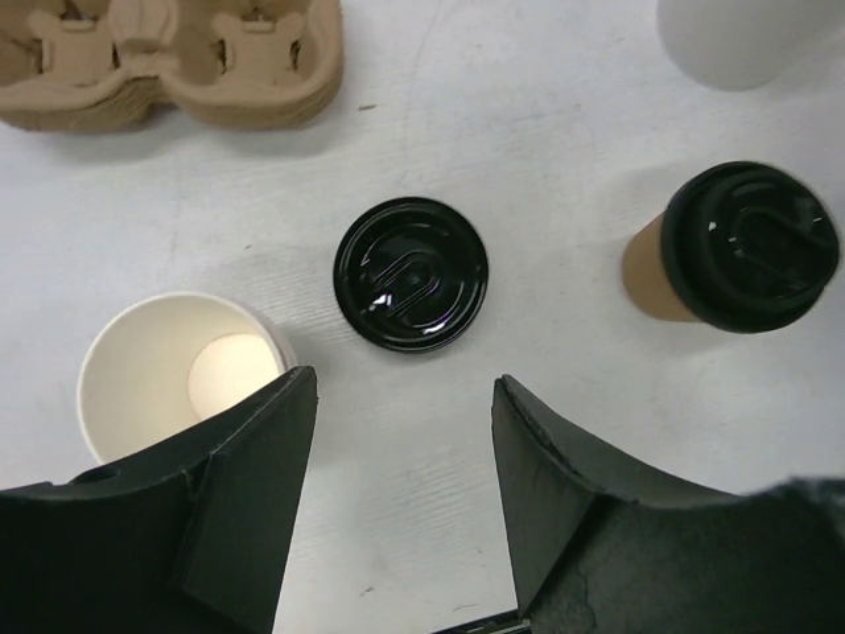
Prompt: Can you tell me if the black lid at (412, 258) is right or left of the brown cup carrier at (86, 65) in this shot?
Response: right

Prompt: To place the brown cup carrier at the black lid, would a person move it down or up in the picture?
Response: down

Prompt: Looking at this image, is the black lid narrow enough for a gripper whose fingers open to 200 mm?
Response: yes

